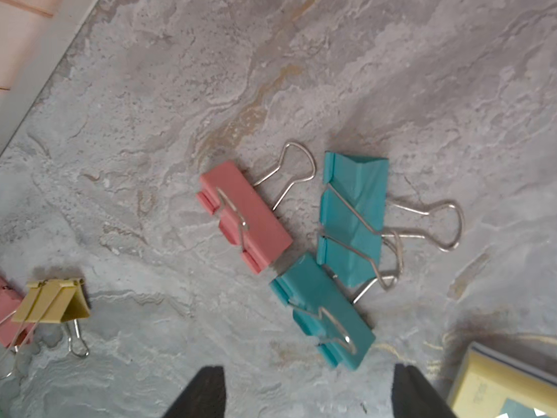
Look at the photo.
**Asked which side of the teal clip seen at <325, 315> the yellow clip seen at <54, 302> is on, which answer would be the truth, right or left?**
left

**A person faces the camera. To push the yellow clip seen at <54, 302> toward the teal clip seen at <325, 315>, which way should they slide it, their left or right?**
left

